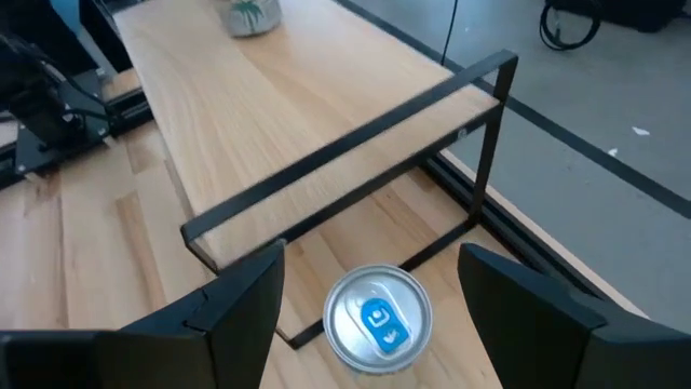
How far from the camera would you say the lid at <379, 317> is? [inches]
6.5 in

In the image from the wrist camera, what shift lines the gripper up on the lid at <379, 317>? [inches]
right by 0.3 in; down by 2.2 in

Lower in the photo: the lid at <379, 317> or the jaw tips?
the lid at <379, 317>

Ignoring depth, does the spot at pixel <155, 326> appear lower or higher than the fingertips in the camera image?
lower

